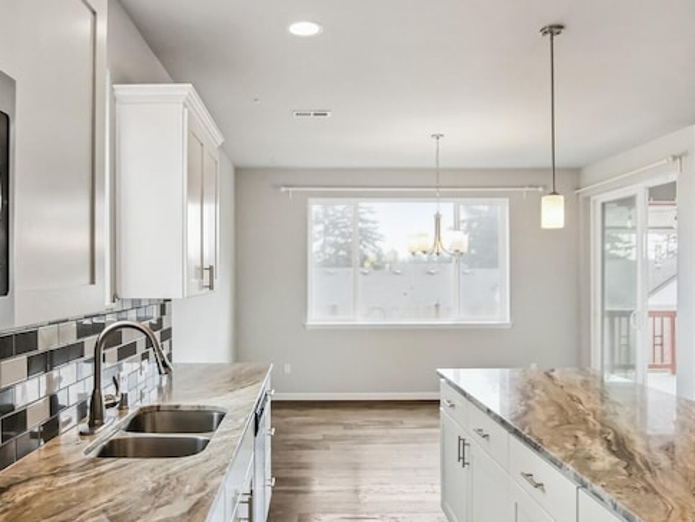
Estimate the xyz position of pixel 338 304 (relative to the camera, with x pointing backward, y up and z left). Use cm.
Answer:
(-662, -51, 10)

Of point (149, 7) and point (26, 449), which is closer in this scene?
point (26, 449)

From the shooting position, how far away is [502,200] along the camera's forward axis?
21.8ft

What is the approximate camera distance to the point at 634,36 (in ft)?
9.62

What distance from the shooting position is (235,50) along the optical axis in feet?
10.4

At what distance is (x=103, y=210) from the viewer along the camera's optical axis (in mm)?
1545

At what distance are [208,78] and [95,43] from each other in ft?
7.13

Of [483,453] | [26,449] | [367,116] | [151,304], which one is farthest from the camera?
[367,116]

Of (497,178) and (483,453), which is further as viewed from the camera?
(497,178)

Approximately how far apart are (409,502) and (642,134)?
12.2 feet

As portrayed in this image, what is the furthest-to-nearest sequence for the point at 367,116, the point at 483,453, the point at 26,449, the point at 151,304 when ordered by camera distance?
the point at 367,116 → the point at 151,304 → the point at 483,453 → the point at 26,449

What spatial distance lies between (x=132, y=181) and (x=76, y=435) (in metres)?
1.09

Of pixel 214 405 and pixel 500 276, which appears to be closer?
pixel 214 405

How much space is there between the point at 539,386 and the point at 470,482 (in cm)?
58

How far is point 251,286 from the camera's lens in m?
6.54

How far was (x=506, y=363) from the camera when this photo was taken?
21.6ft

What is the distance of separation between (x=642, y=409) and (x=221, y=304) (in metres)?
4.05

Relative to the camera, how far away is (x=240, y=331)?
6.52m

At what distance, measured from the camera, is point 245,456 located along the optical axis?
2121 millimetres

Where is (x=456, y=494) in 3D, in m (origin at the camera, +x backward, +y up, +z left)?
(-2.85, -1.18, -0.55)

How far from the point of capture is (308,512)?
342 centimetres

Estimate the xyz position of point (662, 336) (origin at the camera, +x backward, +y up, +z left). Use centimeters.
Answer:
(-551, -74, -311)

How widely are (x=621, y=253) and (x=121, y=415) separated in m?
5.34
